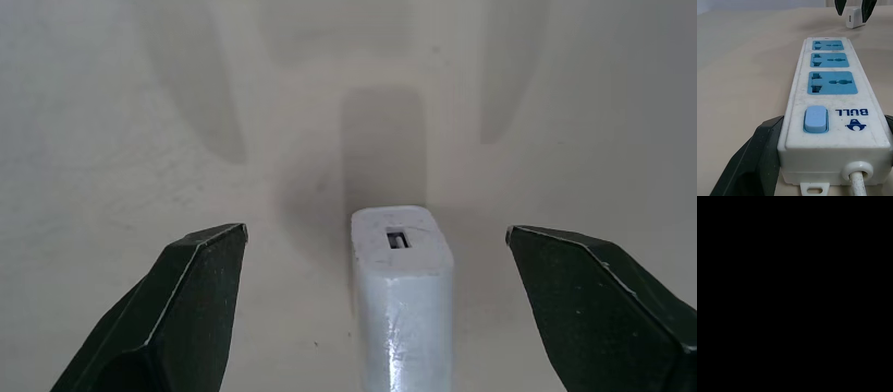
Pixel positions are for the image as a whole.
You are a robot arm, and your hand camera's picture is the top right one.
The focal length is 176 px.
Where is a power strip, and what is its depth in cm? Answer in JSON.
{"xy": [835, 104], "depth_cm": 10.4}
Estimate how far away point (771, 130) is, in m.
0.080
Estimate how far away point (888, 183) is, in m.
0.098
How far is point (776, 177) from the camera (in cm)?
7.9
